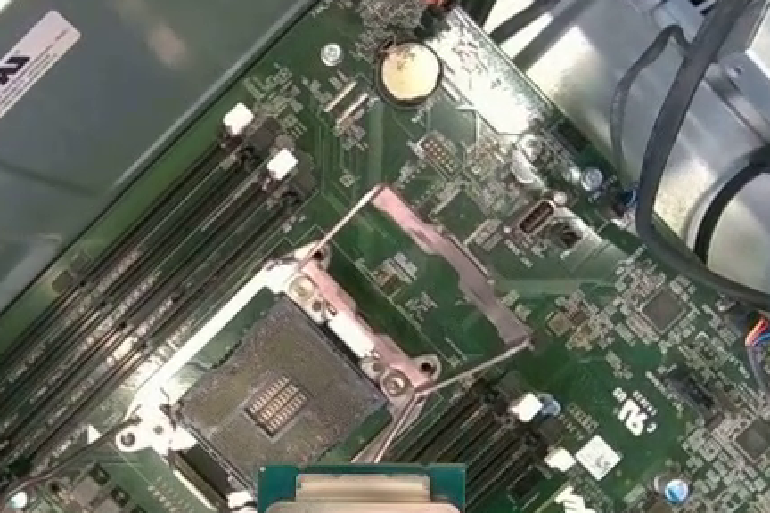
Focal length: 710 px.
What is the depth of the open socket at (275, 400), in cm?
25.1
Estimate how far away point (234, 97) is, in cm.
24.9
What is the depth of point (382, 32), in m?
0.248
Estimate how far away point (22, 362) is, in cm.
25.2
